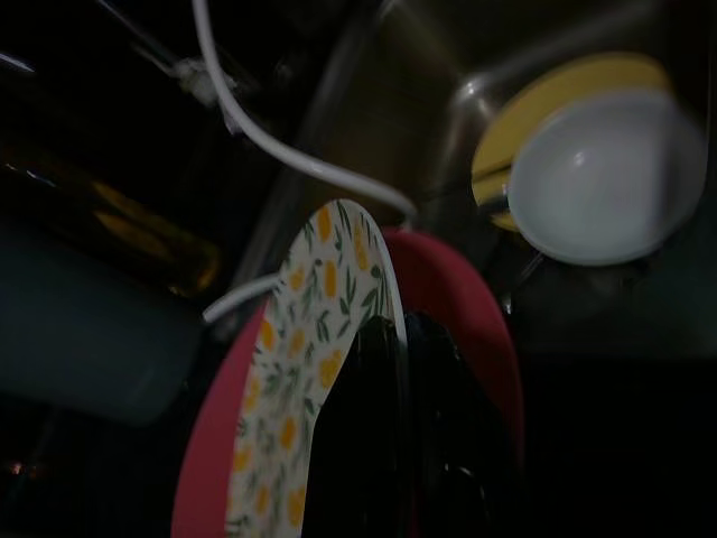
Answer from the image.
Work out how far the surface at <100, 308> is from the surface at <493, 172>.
41.1 cm
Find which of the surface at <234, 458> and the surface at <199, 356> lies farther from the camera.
The surface at <199, 356>
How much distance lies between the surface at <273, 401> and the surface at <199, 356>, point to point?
18.7 cm
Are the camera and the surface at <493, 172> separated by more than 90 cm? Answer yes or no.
No
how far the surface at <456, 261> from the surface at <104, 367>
30.9 cm
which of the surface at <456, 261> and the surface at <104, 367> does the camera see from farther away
The surface at <104, 367>
